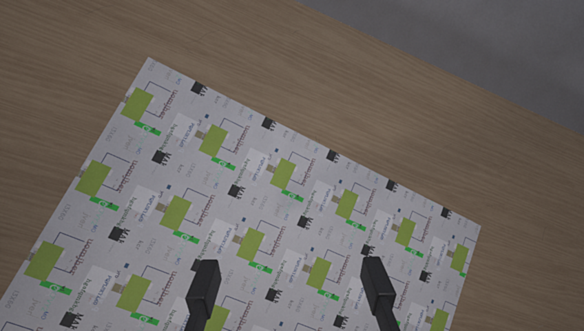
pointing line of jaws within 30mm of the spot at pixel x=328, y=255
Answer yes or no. No.
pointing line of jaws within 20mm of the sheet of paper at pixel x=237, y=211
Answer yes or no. No.
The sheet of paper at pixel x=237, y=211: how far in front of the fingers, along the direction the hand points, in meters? Looks like 0.048m.
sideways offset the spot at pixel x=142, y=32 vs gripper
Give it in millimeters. Estimate: 102mm left.
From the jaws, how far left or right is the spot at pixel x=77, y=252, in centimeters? Maybe 13.3cm left.
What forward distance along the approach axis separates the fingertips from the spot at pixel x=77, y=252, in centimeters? 2.2cm from the fingertips.
